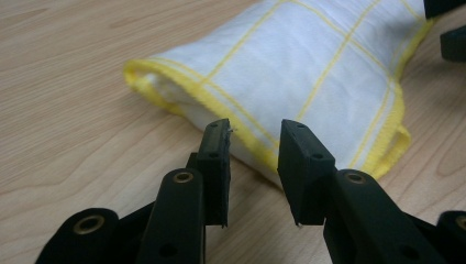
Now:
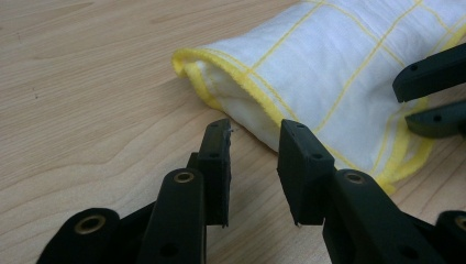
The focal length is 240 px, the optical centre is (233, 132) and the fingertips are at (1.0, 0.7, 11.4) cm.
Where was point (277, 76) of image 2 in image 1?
[236, 83]
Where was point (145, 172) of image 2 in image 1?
[103, 190]
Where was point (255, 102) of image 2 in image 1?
[213, 115]
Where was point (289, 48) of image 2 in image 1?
[248, 52]
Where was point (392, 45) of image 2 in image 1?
[361, 39]
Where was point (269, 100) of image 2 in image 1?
[228, 111]
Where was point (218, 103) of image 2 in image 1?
[179, 111]
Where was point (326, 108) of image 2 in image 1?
[295, 111]
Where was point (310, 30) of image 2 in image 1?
[271, 29]
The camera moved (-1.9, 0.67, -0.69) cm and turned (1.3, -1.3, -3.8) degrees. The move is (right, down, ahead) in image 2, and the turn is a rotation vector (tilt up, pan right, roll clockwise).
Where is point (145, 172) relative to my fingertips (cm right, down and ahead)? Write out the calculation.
Same point in image 1: (103, 190)
Lens distortion: small
Corrected for the turn = (103, 190) rotated by (-1.3, 1.3, 3.8) degrees = (106, 187)
Shift in x = 106 - 145 = -39 px
Pixels from centre = 106 - 233 = -127 px
Depth = (focal length * move right - pixels from centre * move ahead) / shift = (240 * (-1.9) - (-127) * (-0.69)) / (-39) = (-456 - 87.63) / (-39) = -543.63 / (-39) = 13.9 cm
Right of the camera = (x - centre x) * depth / focal length = (145 - 233) * 13.9 / 240 = -5.1 cm
Down from the camera = (y - centre y) * depth / focal length = (172 - 132) * 13.9 / 240 = 2.3 cm
Offset = (right, down, depth) - fingertips = (-5.1, 2.3, 13.9) - (1.0, 0.7, 11.4) = (-6.1, 1.6, 2.5) cm
Between the fingers? no
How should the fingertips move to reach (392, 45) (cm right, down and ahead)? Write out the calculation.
Same point in image 1: (361, 39)
Lens distortion: small, but the point shifts too little to triangulate reliably
Estimated depth ~ 15.3 cm
Right of the camera ~ 10.3 cm
Down from the camera ~ -5.6 cm
Offset = (right, down, depth) - fingertips = (10.3, -5.6, 15.3) - (1.0, 0.7, 11.4) = (9.3, -6.3, 3.9) cm
Between the fingers? no
